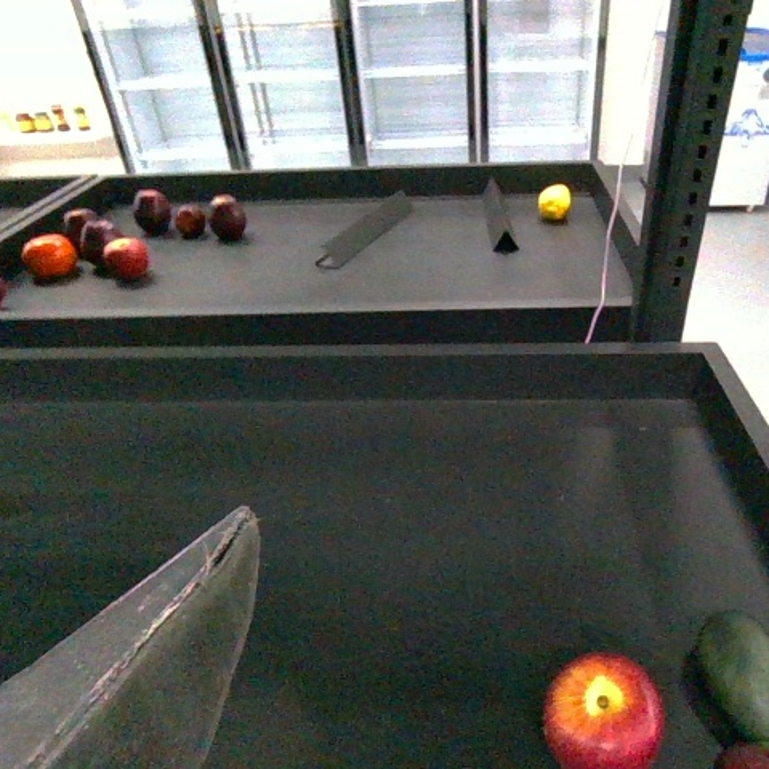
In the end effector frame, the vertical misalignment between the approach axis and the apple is 319 mm down.
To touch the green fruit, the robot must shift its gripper 188 mm to the right, 334 mm down and 219 mm forward.
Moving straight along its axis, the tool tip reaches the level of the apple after 177 mm.
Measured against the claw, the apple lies right.
